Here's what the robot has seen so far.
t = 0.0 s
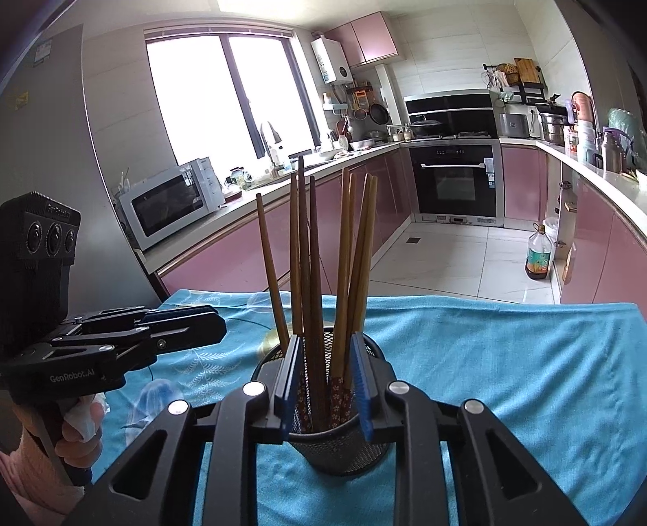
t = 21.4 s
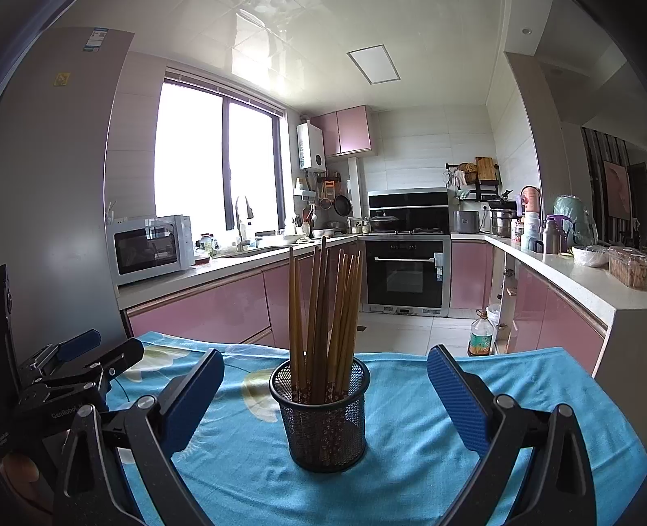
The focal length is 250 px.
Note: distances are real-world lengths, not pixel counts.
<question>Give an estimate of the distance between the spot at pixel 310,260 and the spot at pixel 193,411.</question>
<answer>162.6 cm.</answer>
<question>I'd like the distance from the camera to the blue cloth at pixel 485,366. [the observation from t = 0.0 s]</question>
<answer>19.7 cm.</answer>
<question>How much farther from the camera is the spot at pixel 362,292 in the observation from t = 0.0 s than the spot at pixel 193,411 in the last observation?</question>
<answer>8.6 cm.</answer>
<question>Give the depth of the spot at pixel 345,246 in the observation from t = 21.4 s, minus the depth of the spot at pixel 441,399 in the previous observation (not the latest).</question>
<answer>209.0 cm.</answer>
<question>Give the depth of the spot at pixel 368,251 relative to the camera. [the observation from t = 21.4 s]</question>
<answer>244.1 cm.</answer>
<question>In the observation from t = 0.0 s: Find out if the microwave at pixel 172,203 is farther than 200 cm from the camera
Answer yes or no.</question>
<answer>No.</answer>
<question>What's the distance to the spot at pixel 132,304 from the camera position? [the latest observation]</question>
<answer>65.2 cm.</answer>
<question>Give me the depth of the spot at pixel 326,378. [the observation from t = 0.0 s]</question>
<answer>16.4 cm.</answer>
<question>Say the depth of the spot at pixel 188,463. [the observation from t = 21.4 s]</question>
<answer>17.8 cm.</answer>
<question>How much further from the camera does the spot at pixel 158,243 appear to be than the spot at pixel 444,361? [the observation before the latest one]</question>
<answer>66.8 cm.</answer>
